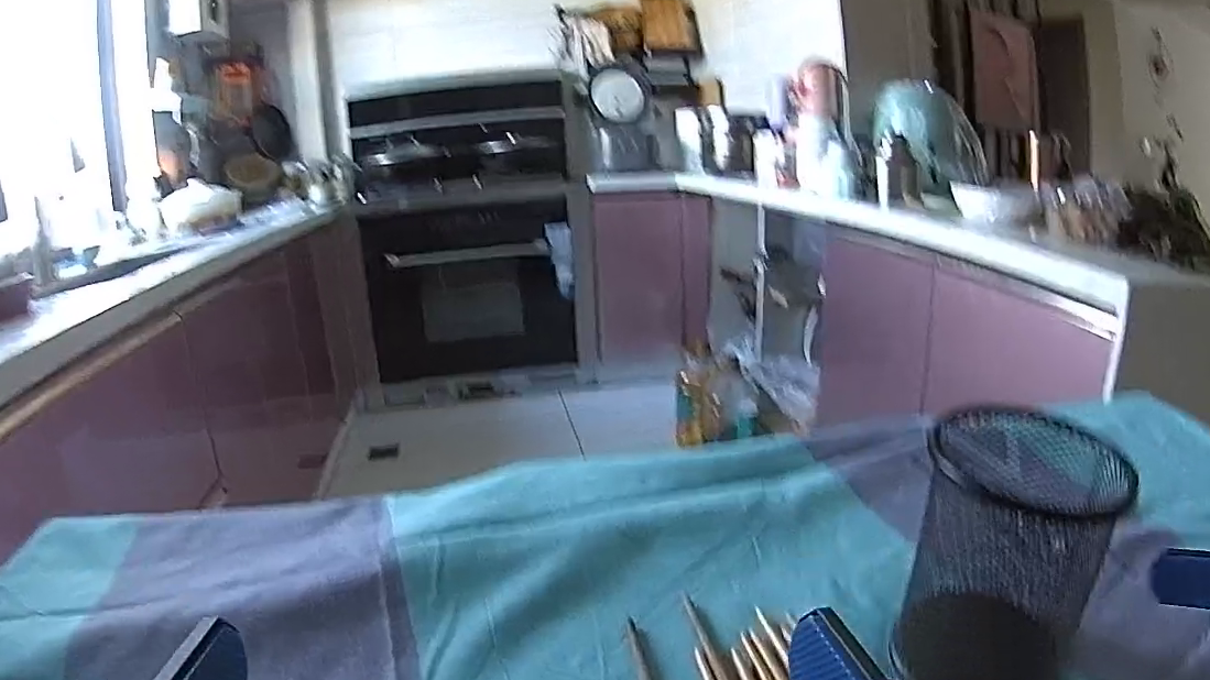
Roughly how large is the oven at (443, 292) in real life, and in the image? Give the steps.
True size ≈ 73.4 cm
Edge pixels: (370, 300), (573, 278)
Size in the image = sqrt((573 - 370)^2 + (300 - 278)^2) = 204 px
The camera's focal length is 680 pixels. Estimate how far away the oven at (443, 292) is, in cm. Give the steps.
Depth = focal length * true size / size in the image = 680 * 73.4 / 204 = 244.7 cm
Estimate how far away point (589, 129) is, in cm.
254.7
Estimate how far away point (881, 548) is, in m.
0.31
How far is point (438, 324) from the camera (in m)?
2.45
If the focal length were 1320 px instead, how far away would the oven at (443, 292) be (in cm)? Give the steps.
Depth = focal length * true size / size in the image = 1320 * 73.4 / 204 = 474.9 cm
